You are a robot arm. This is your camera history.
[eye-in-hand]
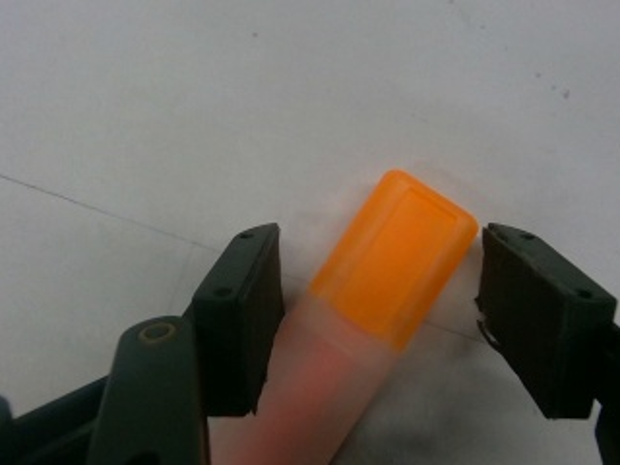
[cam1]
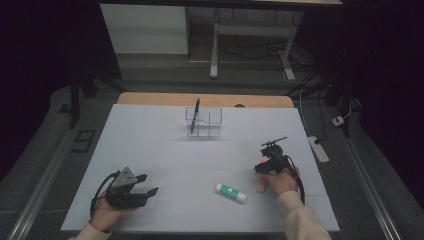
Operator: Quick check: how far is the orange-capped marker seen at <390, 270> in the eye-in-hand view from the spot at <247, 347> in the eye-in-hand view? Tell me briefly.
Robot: 0.037 meters
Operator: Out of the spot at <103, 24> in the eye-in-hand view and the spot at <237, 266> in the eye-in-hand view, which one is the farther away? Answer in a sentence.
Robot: The spot at <103, 24> in the eye-in-hand view sits farther back.
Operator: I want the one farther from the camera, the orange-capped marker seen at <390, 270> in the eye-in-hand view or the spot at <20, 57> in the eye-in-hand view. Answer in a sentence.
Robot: The spot at <20, 57> in the eye-in-hand view is farther.
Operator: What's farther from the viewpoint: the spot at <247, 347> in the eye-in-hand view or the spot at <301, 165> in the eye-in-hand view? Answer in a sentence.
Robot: That would be the spot at <301, 165> in the eye-in-hand view.
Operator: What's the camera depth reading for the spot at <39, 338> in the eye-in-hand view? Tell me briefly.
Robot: About 0.114 meters from the camera.
